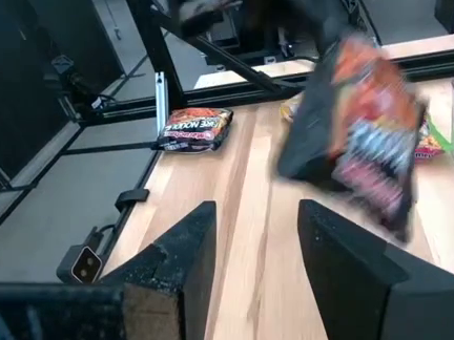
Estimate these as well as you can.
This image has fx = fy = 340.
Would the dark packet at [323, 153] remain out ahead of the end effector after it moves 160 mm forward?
No
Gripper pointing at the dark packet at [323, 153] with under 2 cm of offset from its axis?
No
